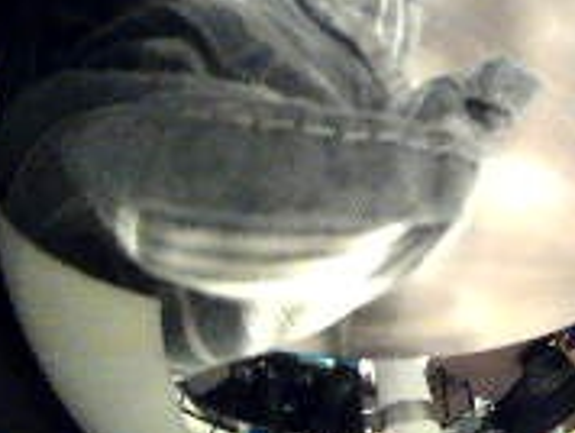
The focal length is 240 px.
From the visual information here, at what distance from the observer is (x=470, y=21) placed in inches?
4.83

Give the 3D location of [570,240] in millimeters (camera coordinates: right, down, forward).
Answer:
(355, 66, 179)

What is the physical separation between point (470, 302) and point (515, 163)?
7.88 inches

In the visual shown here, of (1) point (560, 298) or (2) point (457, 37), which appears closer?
(2) point (457, 37)

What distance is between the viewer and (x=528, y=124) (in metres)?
0.142

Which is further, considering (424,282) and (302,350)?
(302,350)

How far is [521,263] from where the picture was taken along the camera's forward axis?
8.46 inches

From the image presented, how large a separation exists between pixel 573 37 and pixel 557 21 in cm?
3.0

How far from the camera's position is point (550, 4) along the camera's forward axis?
7.3cm

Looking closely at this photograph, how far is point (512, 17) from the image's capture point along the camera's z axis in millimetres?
102

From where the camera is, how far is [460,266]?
23.9 cm

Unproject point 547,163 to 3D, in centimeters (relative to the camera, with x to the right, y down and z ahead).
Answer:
(26.6, -4.2, 15.0)

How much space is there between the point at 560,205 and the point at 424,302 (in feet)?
0.711

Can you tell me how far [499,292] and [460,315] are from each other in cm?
6.3

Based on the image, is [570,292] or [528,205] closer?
[528,205]

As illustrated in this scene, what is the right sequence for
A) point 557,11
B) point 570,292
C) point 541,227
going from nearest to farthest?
point 557,11
point 541,227
point 570,292

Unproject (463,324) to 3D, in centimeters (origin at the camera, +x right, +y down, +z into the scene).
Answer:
(22.4, 17.4, 28.3)

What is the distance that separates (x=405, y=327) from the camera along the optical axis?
0.306 m

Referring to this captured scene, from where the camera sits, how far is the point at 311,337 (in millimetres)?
354

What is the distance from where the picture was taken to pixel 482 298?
25.5 cm

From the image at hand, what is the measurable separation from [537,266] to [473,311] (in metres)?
0.113

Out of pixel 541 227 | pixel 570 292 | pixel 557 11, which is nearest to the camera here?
pixel 557 11

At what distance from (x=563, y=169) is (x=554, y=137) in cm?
4.7
